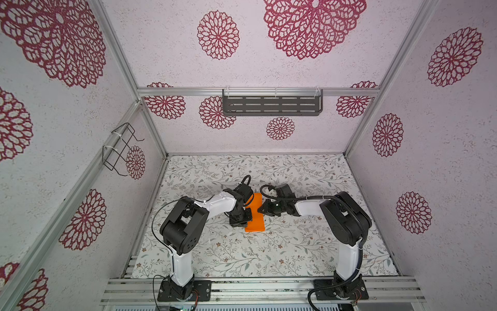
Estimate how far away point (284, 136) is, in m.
1.197
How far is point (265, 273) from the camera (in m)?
0.797
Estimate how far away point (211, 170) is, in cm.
116.2
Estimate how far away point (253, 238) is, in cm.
89.3
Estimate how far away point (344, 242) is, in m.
0.537
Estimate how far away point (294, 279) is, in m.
0.788
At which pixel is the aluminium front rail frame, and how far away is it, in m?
(118, 290), 0.767 m
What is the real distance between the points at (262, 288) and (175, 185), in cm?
68.7
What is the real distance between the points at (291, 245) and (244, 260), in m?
0.223
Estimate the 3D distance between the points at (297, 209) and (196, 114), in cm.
73.9
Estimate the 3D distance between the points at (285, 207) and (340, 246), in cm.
25.8
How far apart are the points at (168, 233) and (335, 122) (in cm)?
104.2
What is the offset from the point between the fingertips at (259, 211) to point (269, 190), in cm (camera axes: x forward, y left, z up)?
-2.9, -4.8, 10.8
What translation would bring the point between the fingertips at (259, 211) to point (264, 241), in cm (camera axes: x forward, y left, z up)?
-9.8, -1.7, -11.8
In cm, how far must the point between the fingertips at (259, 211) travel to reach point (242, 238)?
16.2
